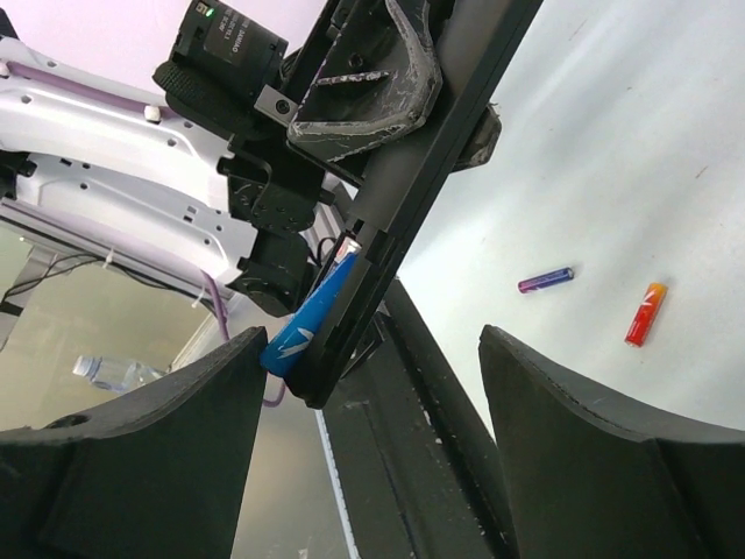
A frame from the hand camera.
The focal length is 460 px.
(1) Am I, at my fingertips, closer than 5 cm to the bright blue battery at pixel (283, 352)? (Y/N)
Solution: Y
